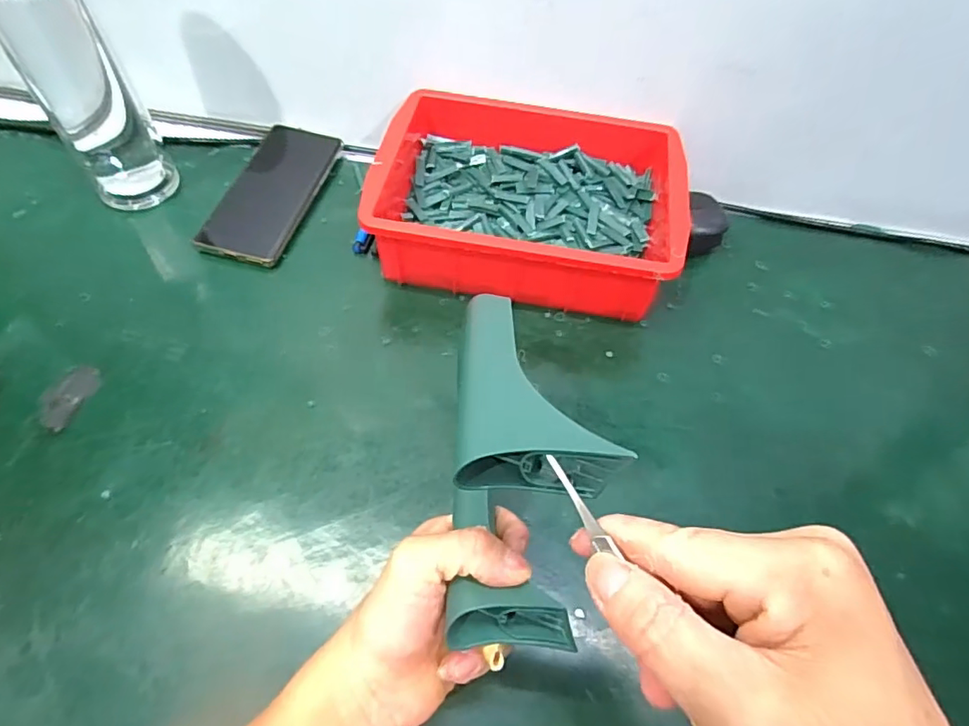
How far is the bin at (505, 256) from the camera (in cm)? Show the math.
Opposite edges: (362, 183), (690, 232)
Physical size: about 28.7 cm
Size in pixels = sqrt((690 - 362)^2 + (232 - 183)^2) = 332 px
Focal length: about 550 px
Distance = focal length * physical size / size in pixels = 550 * 28.7 / 332 = 47.5 cm
